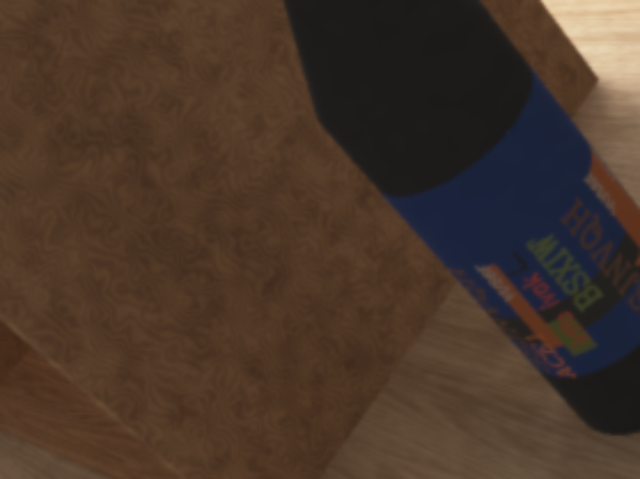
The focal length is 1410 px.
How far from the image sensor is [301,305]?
2.288 ft

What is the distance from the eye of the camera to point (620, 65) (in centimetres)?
79.4

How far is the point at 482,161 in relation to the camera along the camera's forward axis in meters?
0.51

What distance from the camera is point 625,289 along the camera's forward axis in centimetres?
54.5

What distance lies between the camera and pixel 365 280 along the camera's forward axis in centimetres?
71.7

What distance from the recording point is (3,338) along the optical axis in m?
1.01

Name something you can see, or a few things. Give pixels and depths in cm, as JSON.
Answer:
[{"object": "bottle", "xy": [466, 143], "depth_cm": 50.3}]

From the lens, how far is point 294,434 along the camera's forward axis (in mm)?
700
